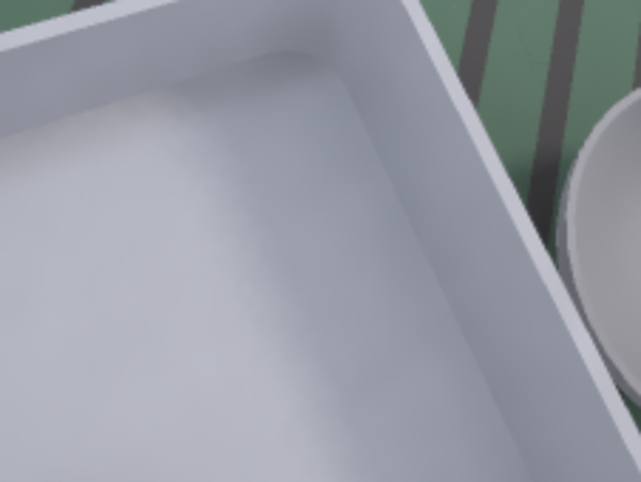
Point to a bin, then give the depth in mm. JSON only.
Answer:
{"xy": [157, 335], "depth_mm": 310}

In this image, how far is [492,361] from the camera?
0.324 metres

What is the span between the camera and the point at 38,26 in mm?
254

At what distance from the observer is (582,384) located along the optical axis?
0.907 ft

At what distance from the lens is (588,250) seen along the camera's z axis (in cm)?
35.5
